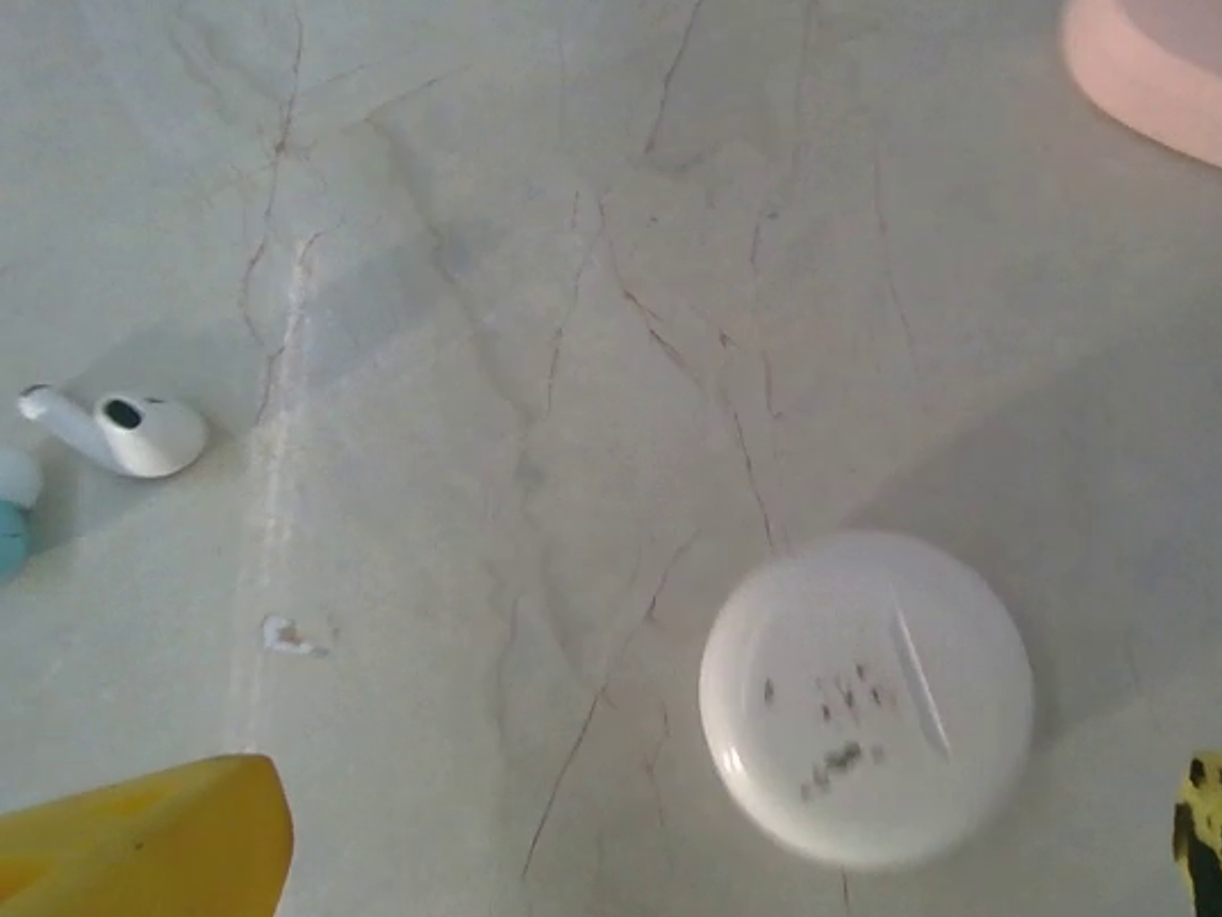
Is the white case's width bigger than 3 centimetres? Yes.
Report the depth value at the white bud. The white bud sits about 14.1 centimetres away.
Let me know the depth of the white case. About 13.0 centimetres from the camera.
